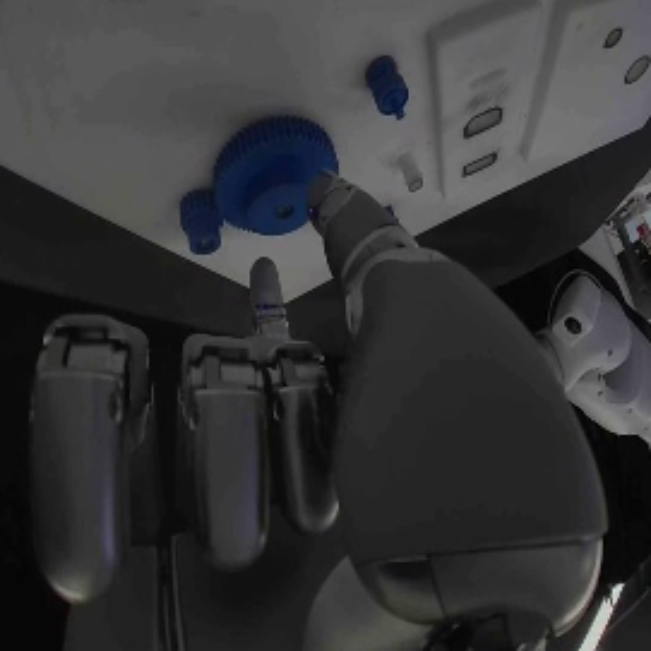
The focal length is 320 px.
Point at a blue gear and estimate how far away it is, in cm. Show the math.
Pixel: (265, 171)
Edge pixels: (239, 228), (302, 120)
Span in the image = √((302 − 239)² + (228 − 120)²) = 125 px
Real span ≈ 5.2 cm
Depth = focal length × real span ÷ span in the image = 320 × 5.2 ÷ 125 = 13.3 cm
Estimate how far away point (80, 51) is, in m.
0.069
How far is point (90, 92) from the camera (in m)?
0.082
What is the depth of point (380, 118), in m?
0.148
